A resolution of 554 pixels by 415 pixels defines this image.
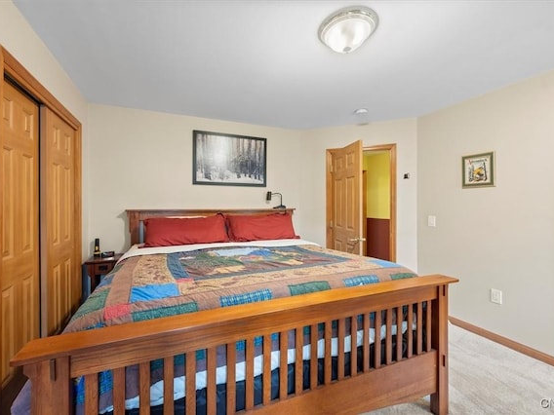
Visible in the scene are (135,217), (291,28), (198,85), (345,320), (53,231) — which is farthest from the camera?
(135,217)

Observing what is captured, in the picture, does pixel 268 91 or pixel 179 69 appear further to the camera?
pixel 268 91

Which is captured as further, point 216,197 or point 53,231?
point 216,197

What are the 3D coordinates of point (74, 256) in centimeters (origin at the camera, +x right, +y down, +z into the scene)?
(-191, 47, 246)

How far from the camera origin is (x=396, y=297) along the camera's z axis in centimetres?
145

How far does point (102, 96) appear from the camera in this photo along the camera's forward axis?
266 cm

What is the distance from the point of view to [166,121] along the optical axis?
3.16 m

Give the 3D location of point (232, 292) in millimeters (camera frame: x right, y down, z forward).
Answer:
(-209, 398, 1245)

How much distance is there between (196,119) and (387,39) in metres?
2.31

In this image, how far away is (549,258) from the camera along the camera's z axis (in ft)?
7.25

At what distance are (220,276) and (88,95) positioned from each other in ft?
8.11

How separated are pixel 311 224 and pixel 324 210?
0.28 meters

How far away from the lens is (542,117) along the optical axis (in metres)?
2.25

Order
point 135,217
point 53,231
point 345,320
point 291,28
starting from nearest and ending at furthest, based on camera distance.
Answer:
1. point 345,320
2. point 291,28
3. point 53,231
4. point 135,217

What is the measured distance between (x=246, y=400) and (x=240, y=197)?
8.70ft

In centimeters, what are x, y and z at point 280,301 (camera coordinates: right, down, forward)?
(1, 42, 120)

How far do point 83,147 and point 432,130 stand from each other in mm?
3869

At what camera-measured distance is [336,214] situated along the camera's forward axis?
3.42m

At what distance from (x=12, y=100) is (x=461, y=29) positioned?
278 centimetres

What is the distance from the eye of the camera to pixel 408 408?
5.33 ft

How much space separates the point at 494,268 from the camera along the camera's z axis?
8.47 feet

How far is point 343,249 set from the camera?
3208 mm

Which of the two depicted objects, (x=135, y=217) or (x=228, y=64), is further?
(x=135, y=217)
